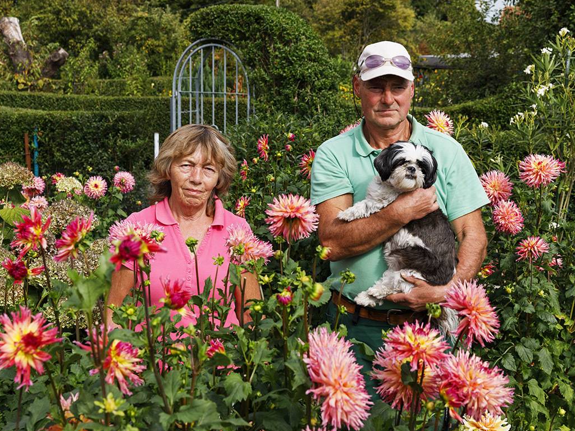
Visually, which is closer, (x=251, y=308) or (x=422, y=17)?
(x=251, y=308)

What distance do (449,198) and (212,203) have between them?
3.35ft

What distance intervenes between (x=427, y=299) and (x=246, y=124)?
3.26m

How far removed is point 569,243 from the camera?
2.96m

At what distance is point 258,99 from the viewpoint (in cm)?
803

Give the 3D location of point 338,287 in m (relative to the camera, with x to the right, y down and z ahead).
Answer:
(0.20, 0.28, 2.24)

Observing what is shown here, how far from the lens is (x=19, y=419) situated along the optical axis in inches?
40.4

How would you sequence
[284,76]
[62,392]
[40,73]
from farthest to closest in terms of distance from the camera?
1. [40,73]
2. [284,76]
3. [62,392]

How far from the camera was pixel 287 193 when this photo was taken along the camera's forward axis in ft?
11.3

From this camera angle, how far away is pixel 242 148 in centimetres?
429

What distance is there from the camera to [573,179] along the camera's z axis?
3.21 m

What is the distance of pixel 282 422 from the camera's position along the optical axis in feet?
3.51

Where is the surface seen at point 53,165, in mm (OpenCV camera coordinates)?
(-4017, -852, 9980)

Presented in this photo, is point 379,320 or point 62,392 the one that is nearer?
point 62,392

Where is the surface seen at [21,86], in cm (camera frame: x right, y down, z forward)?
(-832, -404, 1819)

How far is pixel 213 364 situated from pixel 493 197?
6.77ft

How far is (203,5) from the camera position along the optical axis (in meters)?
34.0

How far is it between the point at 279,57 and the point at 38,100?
11511 mm

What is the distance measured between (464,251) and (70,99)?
16424 millimetres

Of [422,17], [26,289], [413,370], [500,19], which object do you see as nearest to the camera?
[413,370]

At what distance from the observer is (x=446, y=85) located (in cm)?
1546

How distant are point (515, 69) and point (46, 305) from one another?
13.5 m
